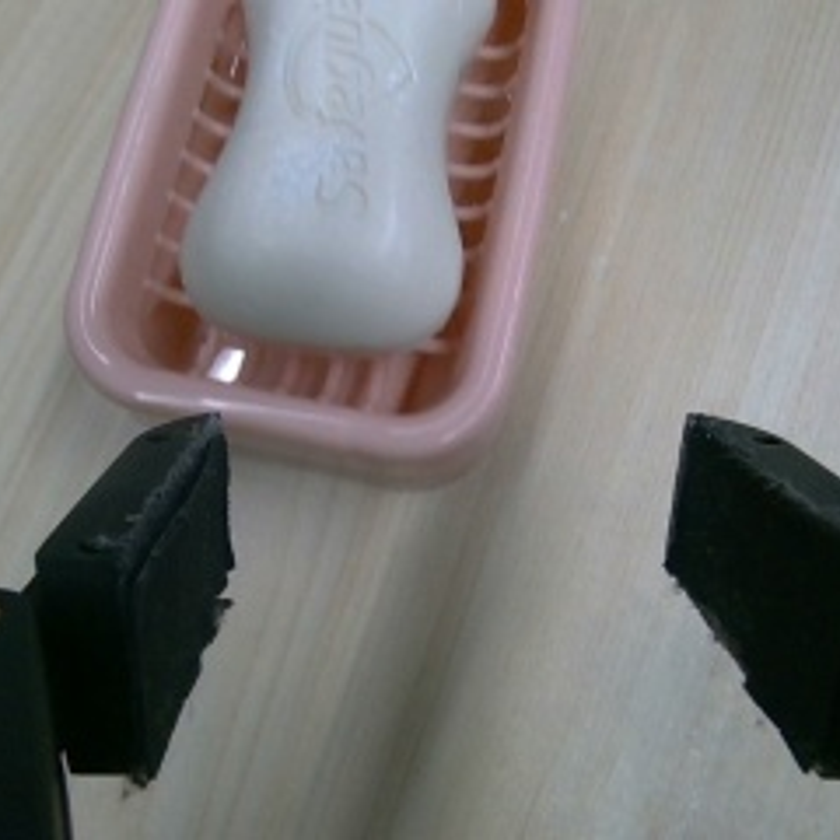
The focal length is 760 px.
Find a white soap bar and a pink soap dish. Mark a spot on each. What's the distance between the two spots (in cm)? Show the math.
White soap bar: at (320, 260), depth ≈ 12.8 cm
Pink soap dish: at (414, 418), depth ≈ 13.4 cm
Offset in the image plane ≈ 3.1 cm
Depth offset = 13.4 − 12.8 = 0.6 cm
Total distance = √(offset in the image plane² + depth offset²) = √(3.1² + 0.6²) = 3.2 cm
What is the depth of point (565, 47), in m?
0.15
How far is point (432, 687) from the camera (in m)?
0.16
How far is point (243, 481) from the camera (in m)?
0.17
